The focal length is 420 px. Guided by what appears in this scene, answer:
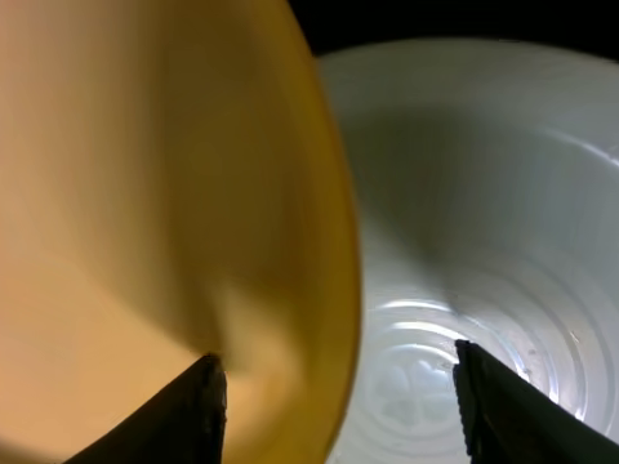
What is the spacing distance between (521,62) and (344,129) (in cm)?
4.6

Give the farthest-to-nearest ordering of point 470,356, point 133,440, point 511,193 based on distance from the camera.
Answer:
point 511,193, point 470,356, point 133,440

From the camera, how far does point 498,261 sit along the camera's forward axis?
11.9 cm

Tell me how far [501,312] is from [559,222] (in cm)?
3.2

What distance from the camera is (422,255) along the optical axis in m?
0.121

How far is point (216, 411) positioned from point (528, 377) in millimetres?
97

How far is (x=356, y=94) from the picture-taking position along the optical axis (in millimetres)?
107

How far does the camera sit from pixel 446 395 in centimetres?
13.5

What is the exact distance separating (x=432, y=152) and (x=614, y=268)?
0.061 m

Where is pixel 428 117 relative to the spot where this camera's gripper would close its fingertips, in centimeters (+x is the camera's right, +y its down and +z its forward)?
(2.6, -6.4, 1.2)

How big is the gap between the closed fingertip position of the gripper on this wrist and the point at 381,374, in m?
0.047

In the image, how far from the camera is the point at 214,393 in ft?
0.292

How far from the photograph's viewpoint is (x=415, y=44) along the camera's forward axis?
10.1cm

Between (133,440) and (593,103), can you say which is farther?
(593,103)

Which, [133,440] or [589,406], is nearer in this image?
[133,440]

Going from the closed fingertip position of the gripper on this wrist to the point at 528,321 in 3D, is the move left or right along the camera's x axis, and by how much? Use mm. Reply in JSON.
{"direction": "right", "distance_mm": 62}

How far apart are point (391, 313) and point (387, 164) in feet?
0.152

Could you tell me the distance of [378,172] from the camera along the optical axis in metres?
0.113

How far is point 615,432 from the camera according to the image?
121 millimetres

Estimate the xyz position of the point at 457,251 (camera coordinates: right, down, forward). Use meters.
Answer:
(0.043, 0.006, 0.119)

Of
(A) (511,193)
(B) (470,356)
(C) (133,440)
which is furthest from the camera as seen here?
(A) (511,193)

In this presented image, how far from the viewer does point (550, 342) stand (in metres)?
0.125

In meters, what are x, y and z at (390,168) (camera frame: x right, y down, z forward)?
(0.022, -0.017, 0.113)

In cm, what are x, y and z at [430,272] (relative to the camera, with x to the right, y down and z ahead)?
(3.6, 1.2, 12.2)

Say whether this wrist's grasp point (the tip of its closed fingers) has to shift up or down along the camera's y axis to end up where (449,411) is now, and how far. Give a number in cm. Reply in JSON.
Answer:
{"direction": "down", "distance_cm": 2.5}

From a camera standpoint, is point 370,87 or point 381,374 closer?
point 370,87
